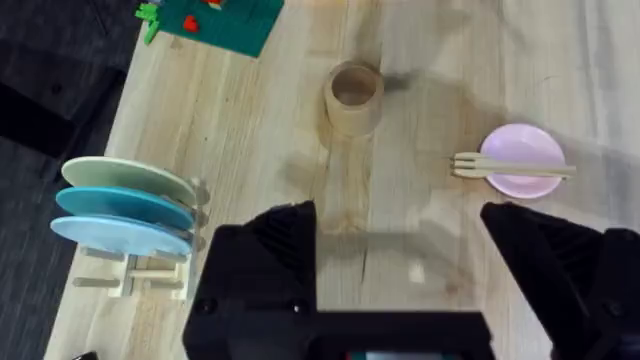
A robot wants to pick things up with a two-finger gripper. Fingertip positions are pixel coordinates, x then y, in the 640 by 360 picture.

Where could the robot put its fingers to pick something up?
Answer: [[498, 199], [523, 122]]

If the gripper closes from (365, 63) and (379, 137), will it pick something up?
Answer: Yes

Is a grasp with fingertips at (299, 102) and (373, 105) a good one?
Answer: No

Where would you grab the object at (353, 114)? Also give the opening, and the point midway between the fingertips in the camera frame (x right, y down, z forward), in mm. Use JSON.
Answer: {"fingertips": [[316, 102], [392, 98]], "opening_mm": 78, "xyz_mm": [39, -87, 381]}

